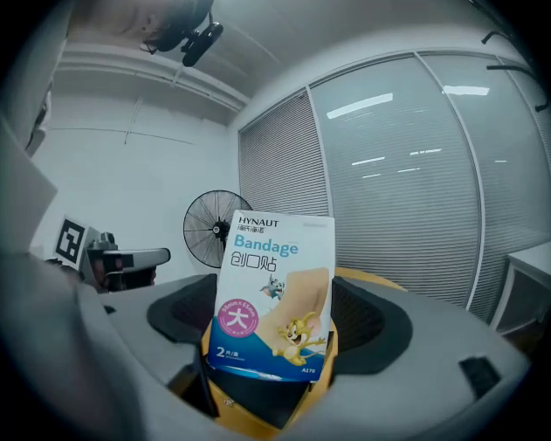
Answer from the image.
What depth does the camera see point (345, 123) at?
~79 cm
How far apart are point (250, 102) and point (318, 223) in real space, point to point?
~212 cm
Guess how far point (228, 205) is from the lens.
~126 cm
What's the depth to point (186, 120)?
~130 cm
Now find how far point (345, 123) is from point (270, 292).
~118 cm
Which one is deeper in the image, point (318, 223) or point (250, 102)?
point (250, 102)
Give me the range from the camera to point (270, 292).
~8 cm
